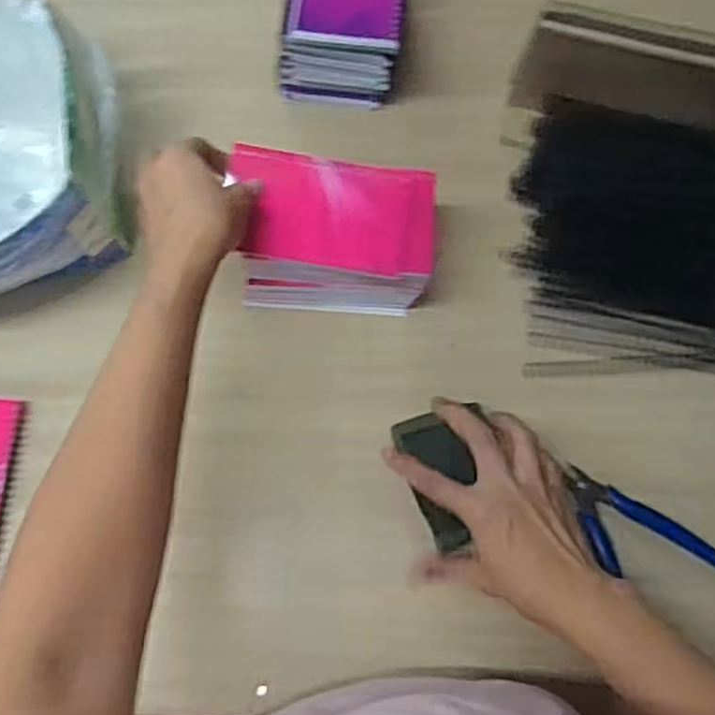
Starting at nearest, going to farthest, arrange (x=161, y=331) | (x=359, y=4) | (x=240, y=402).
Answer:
(x=161, y=331) < (x=359, y=4) < (x=240, y=402)

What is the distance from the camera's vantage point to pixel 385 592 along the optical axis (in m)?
0.577

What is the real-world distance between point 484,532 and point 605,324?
0.219 metres

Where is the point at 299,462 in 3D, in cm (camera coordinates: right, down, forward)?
(-4.8, 8.3, 60.8)

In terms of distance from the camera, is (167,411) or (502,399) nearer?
(167,411)

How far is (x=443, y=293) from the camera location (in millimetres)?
627

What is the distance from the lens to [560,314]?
2.077ft

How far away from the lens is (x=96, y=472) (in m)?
0.343

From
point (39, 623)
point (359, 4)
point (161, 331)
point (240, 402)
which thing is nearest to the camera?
point (39, 623)

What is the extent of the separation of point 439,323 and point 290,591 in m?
0.240

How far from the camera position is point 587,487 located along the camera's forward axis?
0.596 metres

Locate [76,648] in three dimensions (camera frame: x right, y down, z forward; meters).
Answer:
(-0.115, 0.118, 0.307)

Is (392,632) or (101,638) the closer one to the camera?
(101,638)

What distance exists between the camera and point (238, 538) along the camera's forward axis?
0.602 metres

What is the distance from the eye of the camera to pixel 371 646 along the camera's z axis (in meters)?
0.570

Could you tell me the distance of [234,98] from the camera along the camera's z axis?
2.165ft

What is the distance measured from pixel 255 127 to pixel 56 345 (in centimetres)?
26.4

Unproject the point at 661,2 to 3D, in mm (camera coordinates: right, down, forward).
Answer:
(400, -472, 1004)

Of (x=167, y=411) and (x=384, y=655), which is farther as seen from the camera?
(x=384, y=655)

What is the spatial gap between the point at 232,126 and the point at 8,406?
311 mm

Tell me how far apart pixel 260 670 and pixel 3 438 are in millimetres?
263

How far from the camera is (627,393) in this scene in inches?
24.13

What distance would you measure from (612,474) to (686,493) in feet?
0.178
